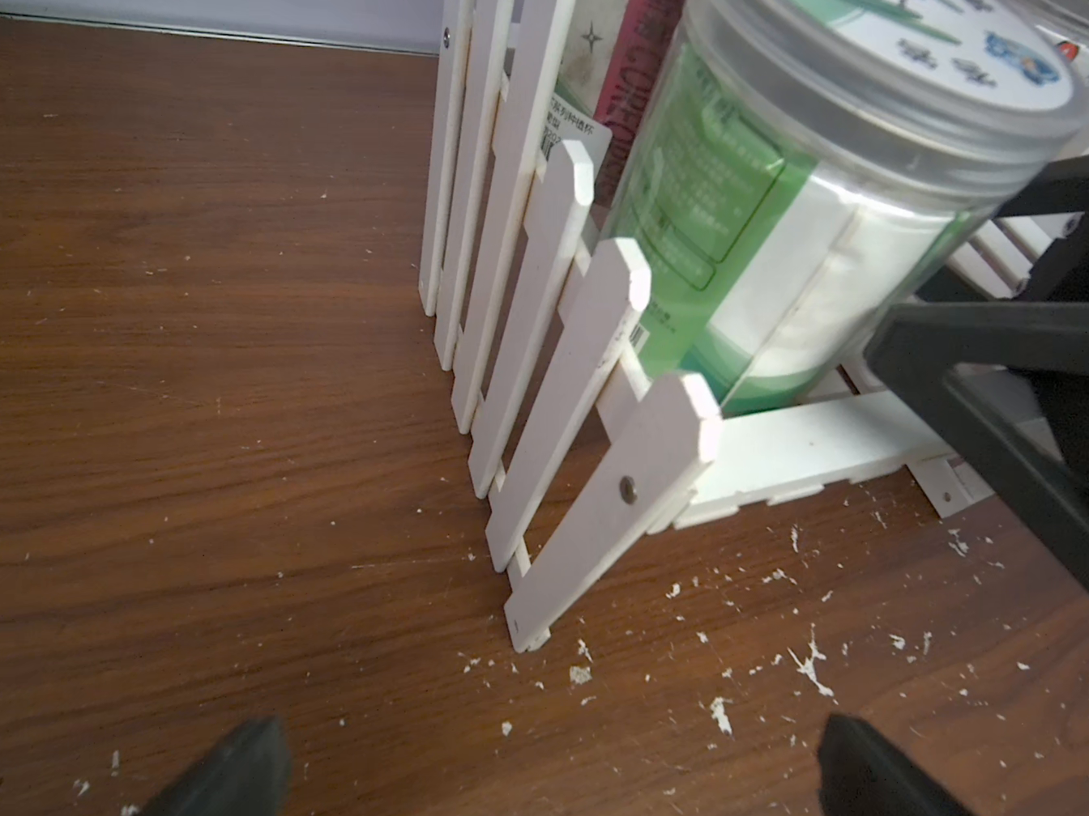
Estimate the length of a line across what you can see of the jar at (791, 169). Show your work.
Real size: about 7.3 cm
Edge pixels: (653, 105), (954, 245)
Size in pixels = sqrt((954 - 653)^2 + (245 - 105)^2) = 332 px
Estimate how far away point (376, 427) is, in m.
0.28
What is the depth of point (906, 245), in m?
0.12
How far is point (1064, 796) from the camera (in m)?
0.27
